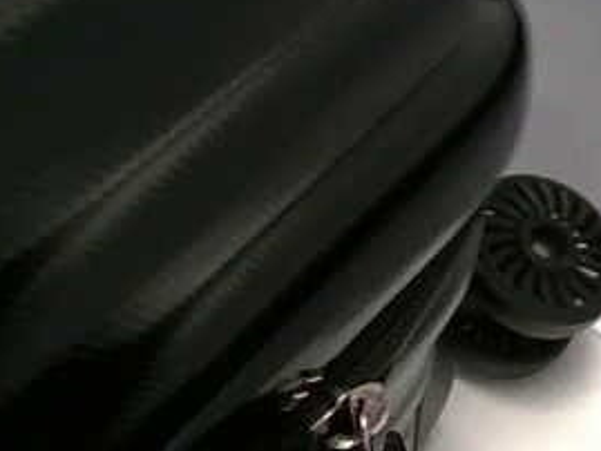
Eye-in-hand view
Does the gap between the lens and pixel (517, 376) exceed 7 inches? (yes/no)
Yes
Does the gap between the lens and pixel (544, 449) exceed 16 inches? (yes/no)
No
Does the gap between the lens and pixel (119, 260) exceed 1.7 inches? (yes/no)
Yes
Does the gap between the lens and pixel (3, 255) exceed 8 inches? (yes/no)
No
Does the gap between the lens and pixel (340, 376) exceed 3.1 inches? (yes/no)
Yes
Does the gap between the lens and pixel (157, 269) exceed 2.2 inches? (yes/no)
Yes
